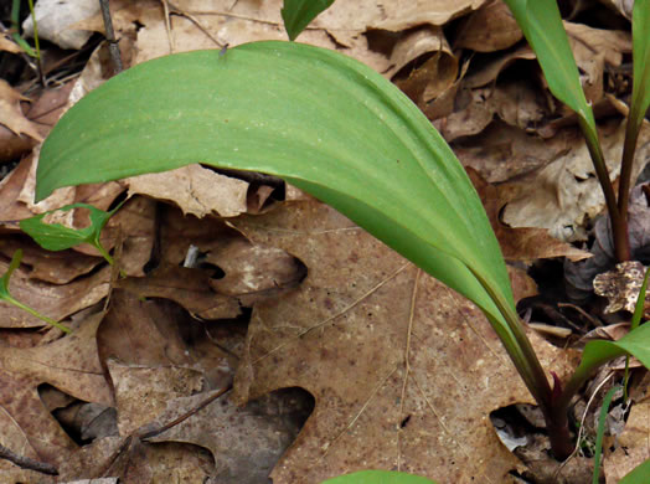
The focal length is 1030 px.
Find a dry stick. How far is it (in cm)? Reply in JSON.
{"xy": [161, 428], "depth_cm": 38.1}
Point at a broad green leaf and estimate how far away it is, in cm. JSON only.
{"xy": [304, 149], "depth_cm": 27.6}
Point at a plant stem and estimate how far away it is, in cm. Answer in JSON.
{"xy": [608, 194], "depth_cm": 39.0}
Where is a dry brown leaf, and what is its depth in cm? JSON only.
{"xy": [377, 359], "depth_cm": 37.9}
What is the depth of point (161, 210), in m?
0.442
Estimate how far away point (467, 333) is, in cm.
38.3
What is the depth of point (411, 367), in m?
0.376
